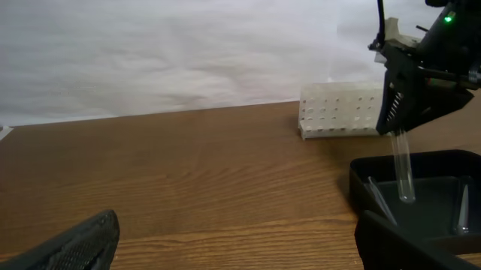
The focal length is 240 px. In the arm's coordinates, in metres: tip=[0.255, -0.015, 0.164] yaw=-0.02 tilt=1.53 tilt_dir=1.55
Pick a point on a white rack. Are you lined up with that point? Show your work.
White rack: at (338, 112)
Spot straight below the gripper: below the image
Gap right in the image ≈ 0.168 m
Gap up in the image ≈ 0.370 m
Image right, in the arm's axes = (cos(yaw), sin(yaw)) = (cos(-0.02), sin(-0.02)) = (1.000, -0.020)
Image up, in the arm's axes = (-sin(yaw), cos(yaw)) = (0.020, 1.000)
Move = gap right × image right + gap up × image up = 0.168 × (1.000, -0.020) + 0.370 × (0.020, 1.000) = (0.175, 0.367) m
Target = tip + move = (0.255, -0.015) + (0.175, 0.367) = (0.430, 0.352) m
Distance to move = √(0.175² + 0.367²) = 0.407 m
Lined up (within 0.02 m)? 0.407 ≥ 0.02, so no
